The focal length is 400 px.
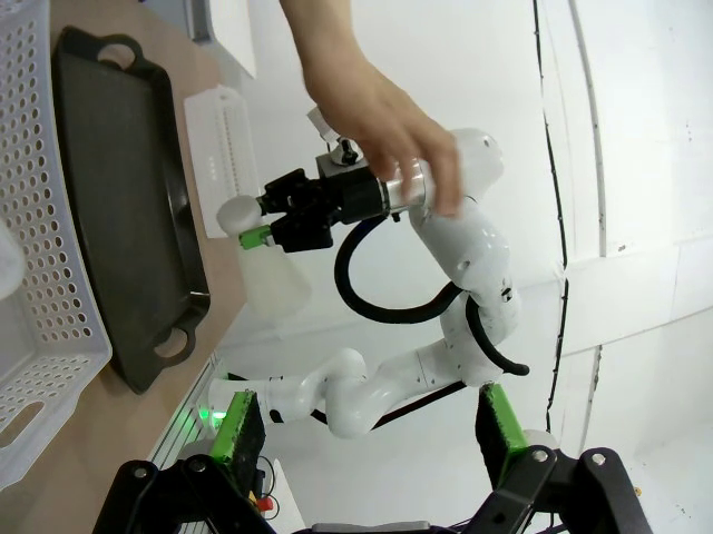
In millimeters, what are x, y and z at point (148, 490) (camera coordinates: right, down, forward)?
(-52, 55, 82)

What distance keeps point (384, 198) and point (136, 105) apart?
14.48 inches

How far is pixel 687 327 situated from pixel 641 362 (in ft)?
1.197

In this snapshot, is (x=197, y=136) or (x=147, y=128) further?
(x=197, y=136)

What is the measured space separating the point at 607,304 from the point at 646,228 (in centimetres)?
39.8

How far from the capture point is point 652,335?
5.504 feet

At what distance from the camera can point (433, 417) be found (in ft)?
5.928

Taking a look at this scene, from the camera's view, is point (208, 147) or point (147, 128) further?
point (208, 147)

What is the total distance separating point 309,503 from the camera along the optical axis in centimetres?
201.7

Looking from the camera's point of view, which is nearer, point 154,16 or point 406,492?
point 154,16

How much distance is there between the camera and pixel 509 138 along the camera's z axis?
1423mm

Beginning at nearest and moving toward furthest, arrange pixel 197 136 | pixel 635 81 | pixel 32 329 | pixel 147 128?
pixel 32 329
pixel 147 128
pixel 197 136
pixel 635 81

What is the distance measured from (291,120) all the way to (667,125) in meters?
1.665

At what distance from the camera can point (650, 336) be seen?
168.0 centimetres

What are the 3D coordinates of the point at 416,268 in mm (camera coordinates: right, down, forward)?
(246, -16, 1647)

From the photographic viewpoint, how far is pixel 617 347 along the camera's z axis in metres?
1.697

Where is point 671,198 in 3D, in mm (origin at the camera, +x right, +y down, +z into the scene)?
(1463, -345, 1448)

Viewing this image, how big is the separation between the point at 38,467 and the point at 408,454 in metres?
1.907

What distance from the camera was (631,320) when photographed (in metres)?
1.632

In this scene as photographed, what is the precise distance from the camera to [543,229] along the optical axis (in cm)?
152.2

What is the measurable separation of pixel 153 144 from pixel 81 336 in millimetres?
364

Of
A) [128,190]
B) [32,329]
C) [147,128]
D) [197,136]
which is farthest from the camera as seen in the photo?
[197,136]

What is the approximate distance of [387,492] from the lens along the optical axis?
1.969 meters
